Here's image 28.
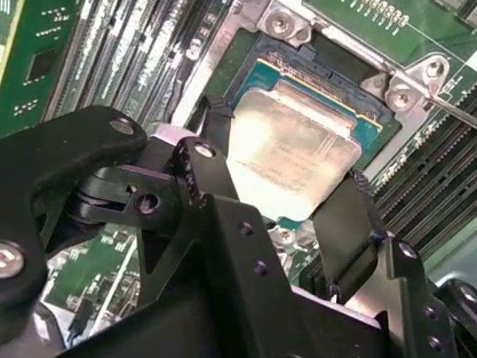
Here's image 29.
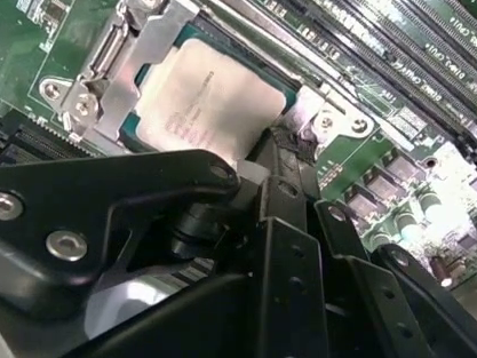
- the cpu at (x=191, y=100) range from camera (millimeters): 152
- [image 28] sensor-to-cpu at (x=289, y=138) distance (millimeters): 140
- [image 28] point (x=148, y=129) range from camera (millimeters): 165
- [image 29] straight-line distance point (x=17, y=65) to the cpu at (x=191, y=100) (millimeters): 62
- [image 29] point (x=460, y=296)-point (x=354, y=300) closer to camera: point (x=354, y=300)
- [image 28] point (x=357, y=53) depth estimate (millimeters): 138
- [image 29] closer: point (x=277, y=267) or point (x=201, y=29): point (x=277, y=267)
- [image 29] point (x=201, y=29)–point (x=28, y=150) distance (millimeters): 82
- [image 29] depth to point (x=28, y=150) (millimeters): 172
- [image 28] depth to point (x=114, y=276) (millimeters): 213
